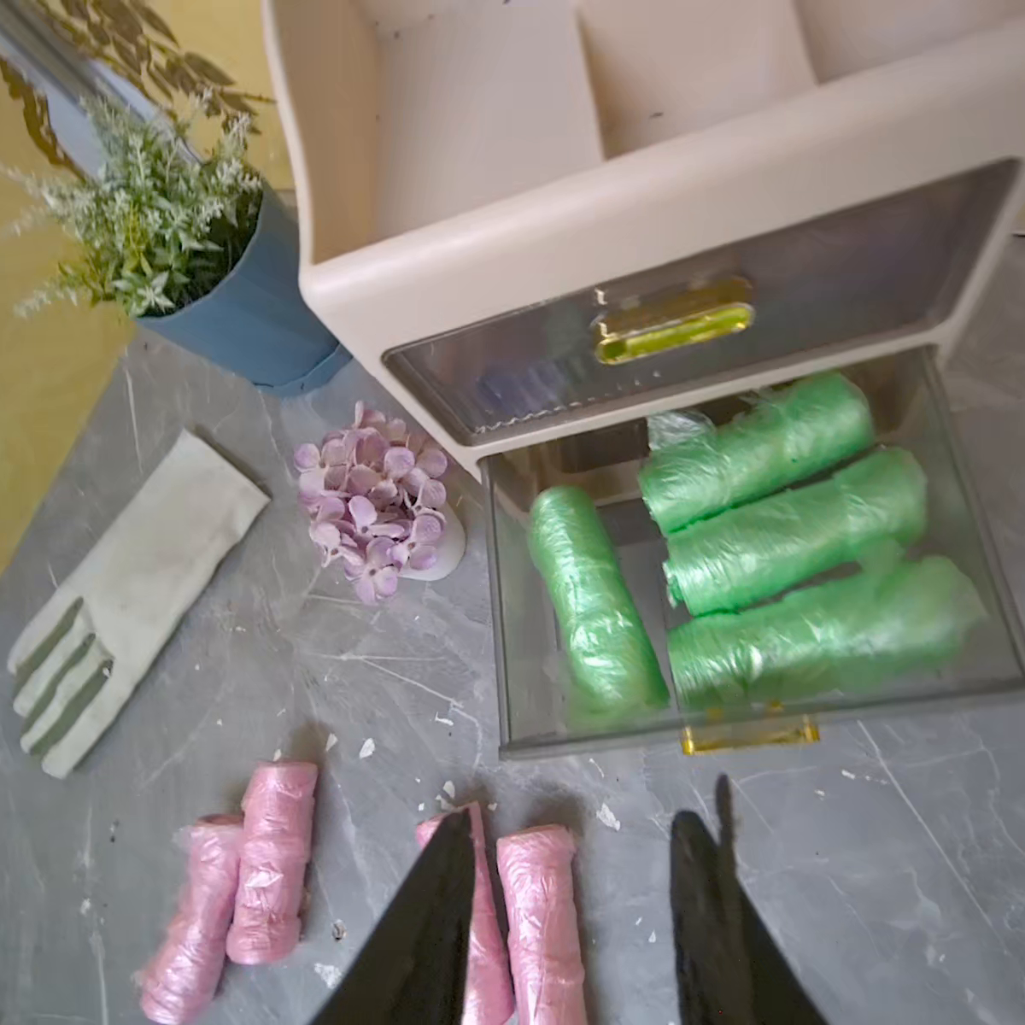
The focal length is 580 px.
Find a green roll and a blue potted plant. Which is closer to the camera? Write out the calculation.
Green roll: at (810, 424), depth ≈ 24.4 cm
Blue potted plant: at (178, 225), depth ≈ 35.6 cm
Comparison: 24.4 < 35.6
Closer to the camera: green roll
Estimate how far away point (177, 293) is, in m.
0.383
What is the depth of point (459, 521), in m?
0.410
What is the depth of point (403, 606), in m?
0.416
